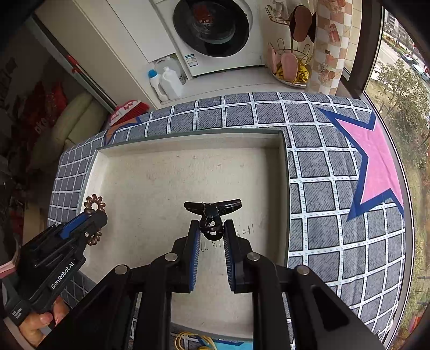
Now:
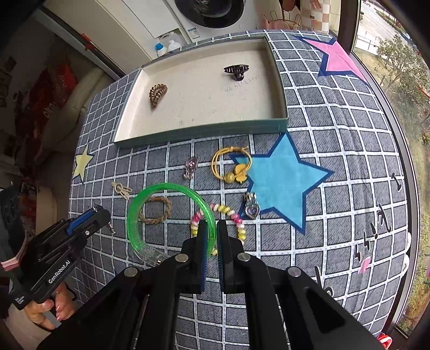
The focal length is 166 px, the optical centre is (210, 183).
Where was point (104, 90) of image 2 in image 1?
[72, 151]
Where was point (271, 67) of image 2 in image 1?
[280, 203]
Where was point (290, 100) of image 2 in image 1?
hidden
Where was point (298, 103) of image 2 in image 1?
hidden
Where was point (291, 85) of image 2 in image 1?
[303, 245]
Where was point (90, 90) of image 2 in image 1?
[76, 119]
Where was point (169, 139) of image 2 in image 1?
hidden
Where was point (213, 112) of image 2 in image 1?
hidden
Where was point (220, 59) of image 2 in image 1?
[201, 162]
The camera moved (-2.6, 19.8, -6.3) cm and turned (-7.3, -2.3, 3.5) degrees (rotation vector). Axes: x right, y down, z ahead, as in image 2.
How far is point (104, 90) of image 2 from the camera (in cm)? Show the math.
Same point in image 1: (72, 151)
Lens distortion: too large to triangulate
Estimated depth ≈ 40.2 cm
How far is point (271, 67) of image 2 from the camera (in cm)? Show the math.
Same point in image 1: (280, 203)
Lens distortion: too large to triangulate
Estimated depth ≈ 22.1 cm
